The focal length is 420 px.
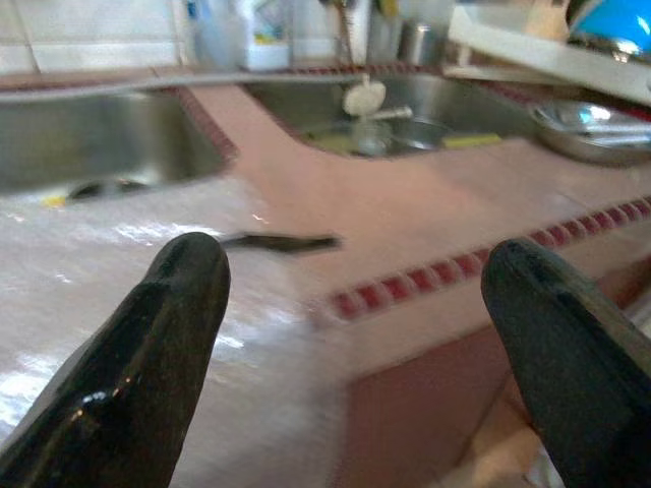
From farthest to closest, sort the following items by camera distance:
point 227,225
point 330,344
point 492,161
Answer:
1. point 492,161
2. point 227,225
3. point 330,344

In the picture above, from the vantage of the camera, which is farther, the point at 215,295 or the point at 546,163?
the point at 546,163

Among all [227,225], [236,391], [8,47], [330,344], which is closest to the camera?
[236,391]

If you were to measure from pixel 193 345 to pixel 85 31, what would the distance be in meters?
0.664

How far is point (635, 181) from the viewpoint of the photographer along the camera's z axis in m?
0.414

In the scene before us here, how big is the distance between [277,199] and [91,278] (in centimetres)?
15.3

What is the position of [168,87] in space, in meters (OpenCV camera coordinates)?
(-0.220, -0.217, 0.555)

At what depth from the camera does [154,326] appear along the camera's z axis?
6.5cm

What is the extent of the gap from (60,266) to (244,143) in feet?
0.776

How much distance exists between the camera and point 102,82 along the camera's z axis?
54.3 cm

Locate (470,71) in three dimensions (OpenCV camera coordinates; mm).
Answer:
(246, -304, 707)

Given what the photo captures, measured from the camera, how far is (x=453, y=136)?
0.662 metres

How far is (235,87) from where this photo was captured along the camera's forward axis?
566 millimetres

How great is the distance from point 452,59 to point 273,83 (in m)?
0.371

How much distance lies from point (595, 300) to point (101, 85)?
0.621 meters

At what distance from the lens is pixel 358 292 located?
255 millimetres

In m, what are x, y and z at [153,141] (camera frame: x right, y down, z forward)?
(-0.252, -0.149, 0.582)

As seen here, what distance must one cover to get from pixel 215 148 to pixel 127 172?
252 mm

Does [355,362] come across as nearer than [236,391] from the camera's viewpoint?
No

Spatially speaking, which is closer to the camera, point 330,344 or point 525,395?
point 525,395

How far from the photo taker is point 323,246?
0.287 m

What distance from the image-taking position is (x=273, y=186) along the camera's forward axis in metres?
0.353

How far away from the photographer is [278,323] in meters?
0.226
